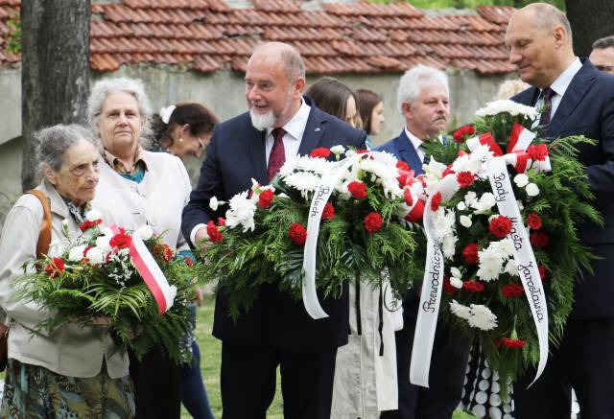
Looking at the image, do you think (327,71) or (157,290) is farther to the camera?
(327,71)

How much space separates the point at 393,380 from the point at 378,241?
304 cm

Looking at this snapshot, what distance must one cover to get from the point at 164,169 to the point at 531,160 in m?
3.06

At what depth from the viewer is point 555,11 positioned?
10.6m

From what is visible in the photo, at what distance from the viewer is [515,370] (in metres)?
9.68

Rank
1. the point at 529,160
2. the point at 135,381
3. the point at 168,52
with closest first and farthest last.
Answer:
the point at 529,160, the point at 135,381, the point at 168,52

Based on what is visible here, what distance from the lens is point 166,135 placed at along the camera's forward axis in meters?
15.1

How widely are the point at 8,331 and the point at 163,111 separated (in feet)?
16.7

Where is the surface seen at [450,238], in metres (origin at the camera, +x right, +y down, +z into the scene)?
(0.62, 0.13, 9.63)

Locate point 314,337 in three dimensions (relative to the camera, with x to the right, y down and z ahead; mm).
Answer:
(33, 588, 10214)

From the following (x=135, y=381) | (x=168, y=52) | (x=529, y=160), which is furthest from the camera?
(x=168, y=52)

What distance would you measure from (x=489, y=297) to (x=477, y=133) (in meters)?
0.86

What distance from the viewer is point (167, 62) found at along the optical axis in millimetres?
24693

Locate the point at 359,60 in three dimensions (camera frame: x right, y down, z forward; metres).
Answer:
(0.64, -1.81, 27.00)

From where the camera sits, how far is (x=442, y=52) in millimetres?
28451

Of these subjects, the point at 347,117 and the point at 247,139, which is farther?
the point at 347,117

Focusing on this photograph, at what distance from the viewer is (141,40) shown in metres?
25.0

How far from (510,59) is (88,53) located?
6.09 metres

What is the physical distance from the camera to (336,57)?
26.8 meters

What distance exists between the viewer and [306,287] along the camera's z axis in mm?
9271

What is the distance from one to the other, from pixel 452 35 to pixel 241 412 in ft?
63.3

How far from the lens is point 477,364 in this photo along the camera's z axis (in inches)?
545

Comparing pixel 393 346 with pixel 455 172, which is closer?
pixel 455 172
